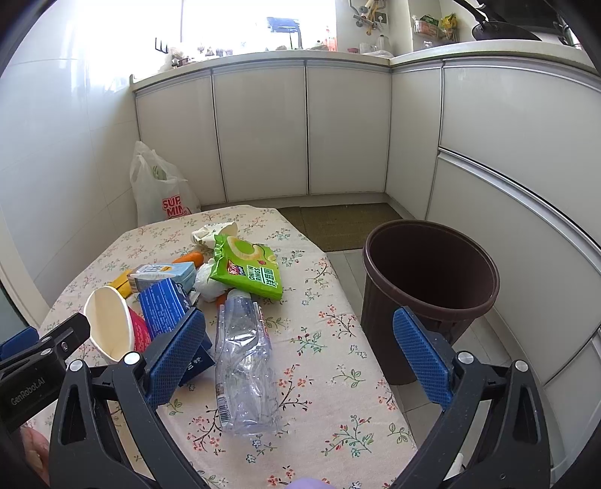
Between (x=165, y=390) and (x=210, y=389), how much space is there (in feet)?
0.622

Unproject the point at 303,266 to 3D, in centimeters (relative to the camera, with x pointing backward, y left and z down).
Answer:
(-39.3, -0.5, 3.5)

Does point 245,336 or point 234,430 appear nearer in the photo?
point 234,430

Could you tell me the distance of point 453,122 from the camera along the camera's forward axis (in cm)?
53.4

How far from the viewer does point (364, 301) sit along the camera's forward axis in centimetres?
40.6

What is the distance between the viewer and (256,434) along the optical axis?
0.169 m

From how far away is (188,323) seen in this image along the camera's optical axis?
0.090 metres

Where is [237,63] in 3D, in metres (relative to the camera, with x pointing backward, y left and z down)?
(-0.736, 0.268, -0.771)

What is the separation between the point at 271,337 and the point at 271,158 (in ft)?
2.935

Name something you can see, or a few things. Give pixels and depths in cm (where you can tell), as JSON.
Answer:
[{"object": "mat", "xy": [346, 226], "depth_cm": 102.3}, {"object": "crushed clear bottle", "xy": [244, 357]}, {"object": "brown bin", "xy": [428, 290], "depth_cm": 49.2}]

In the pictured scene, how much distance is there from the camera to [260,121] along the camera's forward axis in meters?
0.902

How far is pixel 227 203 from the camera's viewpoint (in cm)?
110.0

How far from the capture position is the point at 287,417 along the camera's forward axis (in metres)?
0.187

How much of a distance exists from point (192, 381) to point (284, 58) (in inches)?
42.61

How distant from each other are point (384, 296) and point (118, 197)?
98.6cm

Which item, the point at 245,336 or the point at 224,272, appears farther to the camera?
the point at 224,272

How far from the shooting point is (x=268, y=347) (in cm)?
22.3

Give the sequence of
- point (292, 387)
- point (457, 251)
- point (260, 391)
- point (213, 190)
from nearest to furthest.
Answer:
point (260, 391) < point (292, 387) < point (457, 251) < point (213, 190)
